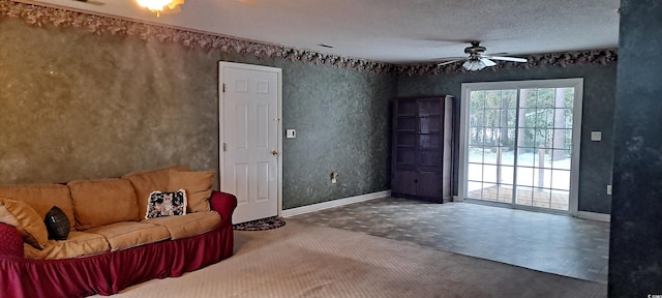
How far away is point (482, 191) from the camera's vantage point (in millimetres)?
7570

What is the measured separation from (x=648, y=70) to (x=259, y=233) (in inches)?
182

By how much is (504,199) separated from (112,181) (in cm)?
571

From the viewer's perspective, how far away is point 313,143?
6855 millimetres

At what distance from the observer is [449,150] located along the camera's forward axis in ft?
25.2

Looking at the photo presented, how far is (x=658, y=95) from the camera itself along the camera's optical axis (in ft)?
4.36

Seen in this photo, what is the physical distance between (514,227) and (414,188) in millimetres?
2259

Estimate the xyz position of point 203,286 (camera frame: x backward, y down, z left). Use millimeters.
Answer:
(-3650, 1088, 1014)

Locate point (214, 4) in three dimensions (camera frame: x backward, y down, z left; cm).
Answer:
(-403, -127, 102)

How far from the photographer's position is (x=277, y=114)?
6.25m

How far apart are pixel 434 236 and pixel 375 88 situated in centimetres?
342

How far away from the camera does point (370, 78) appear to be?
25.9 ft

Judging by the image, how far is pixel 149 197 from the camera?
4387 millimetres

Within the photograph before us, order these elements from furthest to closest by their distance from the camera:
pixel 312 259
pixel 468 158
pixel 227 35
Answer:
pixel 468 158 > pixel 227 35 > pixel 312 259

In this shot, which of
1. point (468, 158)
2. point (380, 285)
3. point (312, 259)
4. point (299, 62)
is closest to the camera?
point (380, 285)

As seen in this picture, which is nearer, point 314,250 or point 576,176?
point 314,250

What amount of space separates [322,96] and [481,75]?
2.64 meters

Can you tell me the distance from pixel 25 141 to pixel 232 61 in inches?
94.6

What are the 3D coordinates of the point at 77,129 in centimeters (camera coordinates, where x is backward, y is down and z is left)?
(-439, -18, 243)

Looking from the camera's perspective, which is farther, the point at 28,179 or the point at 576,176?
the point at 576,176

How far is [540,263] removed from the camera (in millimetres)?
4328

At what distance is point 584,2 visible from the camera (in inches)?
151

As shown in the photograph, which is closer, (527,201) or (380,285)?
(380,285)
